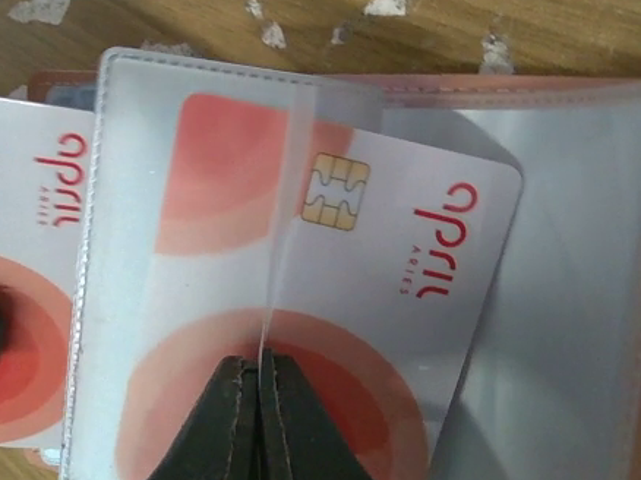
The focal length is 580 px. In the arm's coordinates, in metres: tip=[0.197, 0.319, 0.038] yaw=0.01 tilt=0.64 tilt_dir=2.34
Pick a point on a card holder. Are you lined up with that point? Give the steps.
Card holder: at (536, 441)
Where the gripper would land if lowered straight down: (324, 343)
Error right in the picture ≈ 0.041 m
Error up in the picture ≈ -0.013 m
Picture right, in the arm's axes = (cos(yaw), sin(yaw)) = (cos(0.01), sin(0.01)) = (1.000, 0.010)
Picture up, in the arm's axes = (-sin(yaw), cos(yaw)) = (-0.010, 1.000)
Move = error right · picture right + error up · picture up = 0.041 · (1.000, 0.010) + (-0.013) · (-0.010, 1.000) = (0.041, -0.013) m
Target = tip + move = (0.197, 0.319) + (0.041, -0.013) = (0.238, 0.306) m
Length of the move = √(0.041² + (-0.013)²) = 0.043 m
Lined up (within 0.02 m)? 0.043 ≥ 0.02, so no
